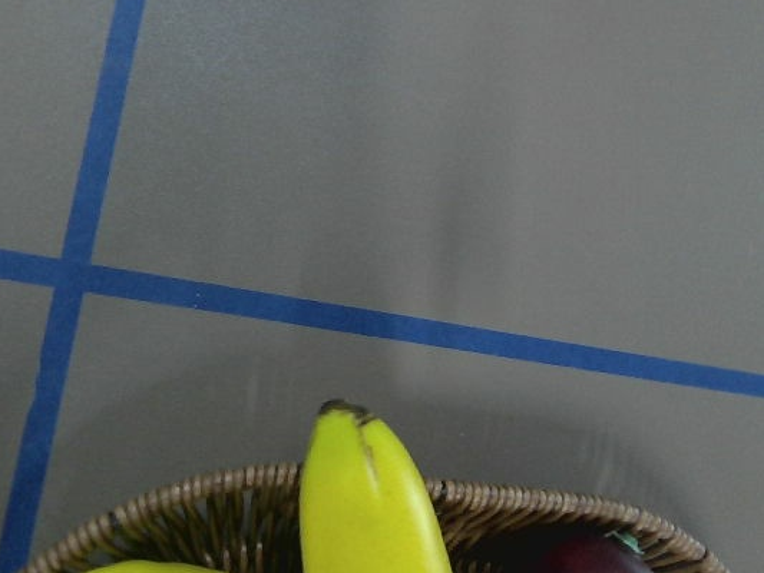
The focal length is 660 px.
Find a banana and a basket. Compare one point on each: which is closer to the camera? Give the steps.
Banana: at (370, 537), depth: about 16.8 cm
Basket: at (224, 520), depth: about 22.4 cm
Compare the depths: 16.8 < 22.4
Answer: banana
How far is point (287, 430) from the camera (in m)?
0.250
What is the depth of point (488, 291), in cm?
27.1
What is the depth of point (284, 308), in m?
0.252
